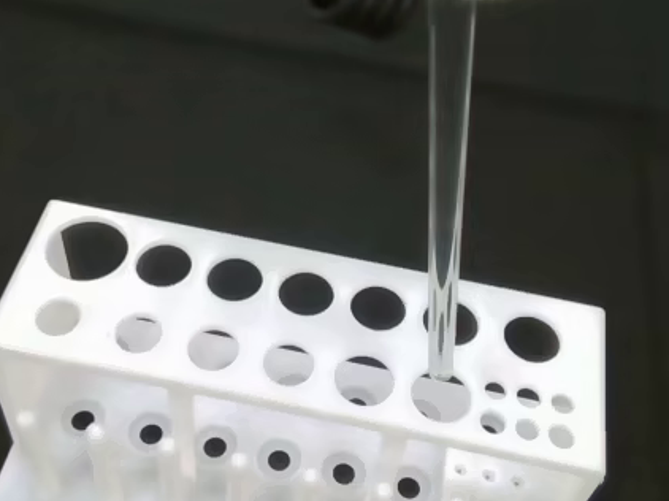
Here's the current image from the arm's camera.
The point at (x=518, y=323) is 8.0cm above the work surface.
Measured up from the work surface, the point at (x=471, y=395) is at 8.9cm.
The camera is 39.9cm above the work surface.
